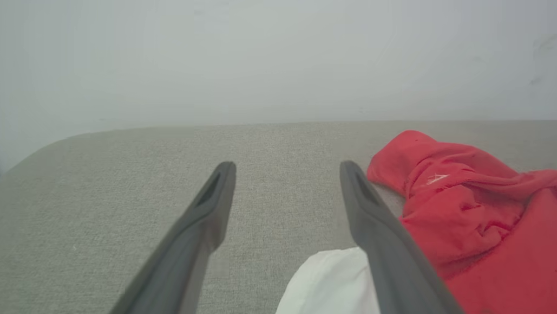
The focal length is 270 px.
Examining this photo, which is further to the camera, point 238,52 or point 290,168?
point 238,52

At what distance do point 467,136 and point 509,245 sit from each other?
0.256m

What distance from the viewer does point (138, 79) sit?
0.601m

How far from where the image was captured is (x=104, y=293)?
210mm

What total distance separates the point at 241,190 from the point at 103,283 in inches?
5.66

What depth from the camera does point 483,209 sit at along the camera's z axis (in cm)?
19.1

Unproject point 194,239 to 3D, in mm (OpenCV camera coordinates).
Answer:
(-23, 22, 73)

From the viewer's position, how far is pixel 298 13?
538mm

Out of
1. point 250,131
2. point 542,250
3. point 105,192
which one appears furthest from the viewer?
point 250,131

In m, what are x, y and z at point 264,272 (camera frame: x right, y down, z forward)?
(-0.011, 0.094, 0.217)

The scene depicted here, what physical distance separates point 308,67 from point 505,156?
0.414m

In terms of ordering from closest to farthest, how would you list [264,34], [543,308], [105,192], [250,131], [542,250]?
1. [543,308]
2. [542,250]
3. [105,192]
4. [250,131]
5. [264,34]

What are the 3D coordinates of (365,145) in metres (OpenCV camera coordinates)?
(0.127, -0.018, 0.381)

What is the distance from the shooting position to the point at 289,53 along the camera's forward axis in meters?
0.583

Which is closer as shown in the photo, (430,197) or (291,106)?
(430,197)

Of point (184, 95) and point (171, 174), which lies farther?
point (184, 95)

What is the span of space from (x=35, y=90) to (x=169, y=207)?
0.578 meters

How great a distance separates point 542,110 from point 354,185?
0.968m

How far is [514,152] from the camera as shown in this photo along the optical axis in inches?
14.03

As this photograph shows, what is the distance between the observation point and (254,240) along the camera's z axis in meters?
0.243

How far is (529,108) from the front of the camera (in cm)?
68.4

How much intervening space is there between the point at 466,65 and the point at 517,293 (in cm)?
61.5

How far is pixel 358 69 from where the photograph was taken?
1.994ft
